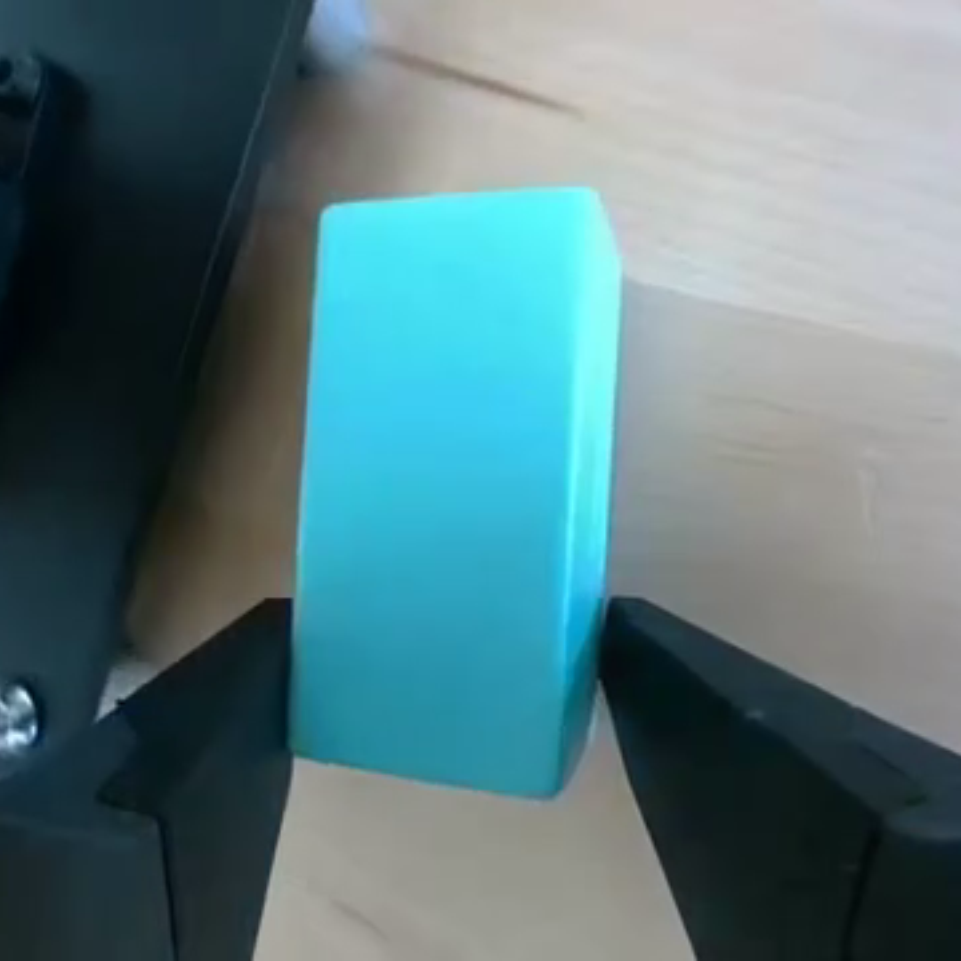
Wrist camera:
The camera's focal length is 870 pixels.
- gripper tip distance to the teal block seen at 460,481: 1.1 inches.
